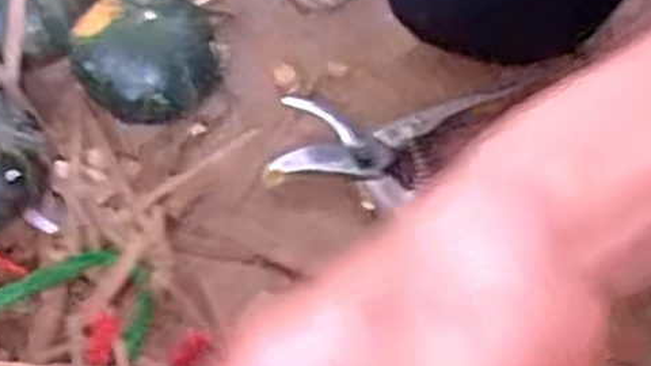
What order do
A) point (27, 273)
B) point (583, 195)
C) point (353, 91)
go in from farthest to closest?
1. point (353, 91)
2. point (27, 273)
3. point (583, 195)

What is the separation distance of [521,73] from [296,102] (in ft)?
0.510

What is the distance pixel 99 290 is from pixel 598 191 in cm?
29.5

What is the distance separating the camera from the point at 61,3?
1.756 feet

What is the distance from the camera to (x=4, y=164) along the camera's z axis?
17.98 inches

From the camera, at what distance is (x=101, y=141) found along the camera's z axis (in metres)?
0.523

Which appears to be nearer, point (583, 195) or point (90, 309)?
point (583, 195)

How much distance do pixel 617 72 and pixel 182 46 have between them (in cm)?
30.2

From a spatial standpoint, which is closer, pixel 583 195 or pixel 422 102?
pixel 583 195

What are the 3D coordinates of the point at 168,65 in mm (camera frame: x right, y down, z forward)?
(-87, -65, 519)

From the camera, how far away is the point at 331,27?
63.2cm

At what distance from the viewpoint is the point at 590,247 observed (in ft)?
0.813

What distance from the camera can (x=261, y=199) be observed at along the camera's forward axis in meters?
0.527

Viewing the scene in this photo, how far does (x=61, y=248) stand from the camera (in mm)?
481

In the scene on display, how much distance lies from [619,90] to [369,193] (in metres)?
0.277

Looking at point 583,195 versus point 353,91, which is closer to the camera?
point 583,195

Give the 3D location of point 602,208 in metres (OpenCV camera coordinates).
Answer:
(0.067, 0.006, 0.248)

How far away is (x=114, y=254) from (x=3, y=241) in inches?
2.27

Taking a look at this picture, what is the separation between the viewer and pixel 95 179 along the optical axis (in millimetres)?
513

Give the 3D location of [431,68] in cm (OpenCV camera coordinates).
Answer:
(6.8, -7.5, 63.0)

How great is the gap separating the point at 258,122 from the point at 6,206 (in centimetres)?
16.4

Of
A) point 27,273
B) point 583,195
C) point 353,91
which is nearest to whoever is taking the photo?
point 583,195

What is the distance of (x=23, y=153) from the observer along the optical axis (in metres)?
0.465
